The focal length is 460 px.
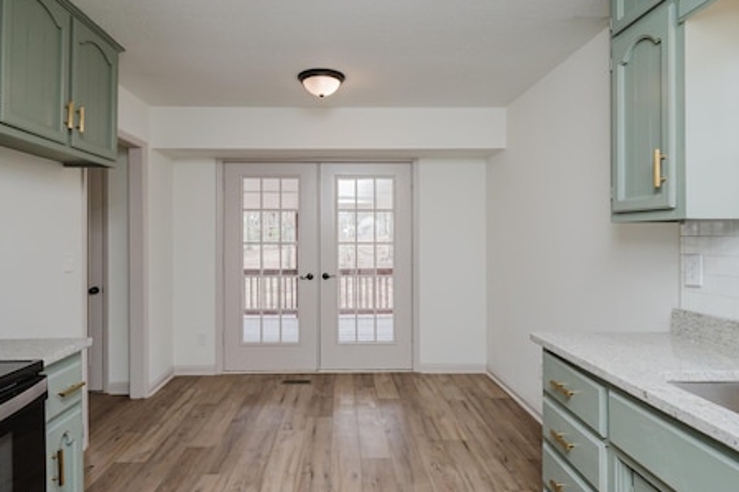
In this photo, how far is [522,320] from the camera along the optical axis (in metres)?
3.70

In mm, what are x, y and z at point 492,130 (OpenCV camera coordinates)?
(1027, -978, 4057)

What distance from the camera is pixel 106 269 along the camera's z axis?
366cm

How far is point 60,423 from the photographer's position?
5.17 feet

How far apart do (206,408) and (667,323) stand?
3.01m

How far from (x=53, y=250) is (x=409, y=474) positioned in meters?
2.38

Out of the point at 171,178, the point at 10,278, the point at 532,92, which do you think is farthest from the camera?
the point at 171,178

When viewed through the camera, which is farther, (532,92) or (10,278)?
(532,92)

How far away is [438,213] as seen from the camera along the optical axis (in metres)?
4.50

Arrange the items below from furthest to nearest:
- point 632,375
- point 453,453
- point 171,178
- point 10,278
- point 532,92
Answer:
point 171,178 → point 532,92 → point 453,453 → point 10,278 → point 632,375

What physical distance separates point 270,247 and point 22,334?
240 cm

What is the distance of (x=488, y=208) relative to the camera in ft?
14.8

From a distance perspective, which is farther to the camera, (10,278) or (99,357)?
(99,357)

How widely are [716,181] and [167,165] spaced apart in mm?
3907

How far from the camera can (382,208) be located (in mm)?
4533

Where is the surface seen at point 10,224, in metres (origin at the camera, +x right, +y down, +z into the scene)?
(-1.80, -0.11, 2.14)

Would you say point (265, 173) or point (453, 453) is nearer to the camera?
point (453, 453)

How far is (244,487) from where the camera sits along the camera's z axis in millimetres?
2375

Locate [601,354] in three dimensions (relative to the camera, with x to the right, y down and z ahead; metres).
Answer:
(0.78, 0.37, 1.66)

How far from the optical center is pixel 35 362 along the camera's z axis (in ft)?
4.62

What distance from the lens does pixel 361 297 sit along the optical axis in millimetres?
4526

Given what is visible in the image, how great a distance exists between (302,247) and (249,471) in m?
2.27

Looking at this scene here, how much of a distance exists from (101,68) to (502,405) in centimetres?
356
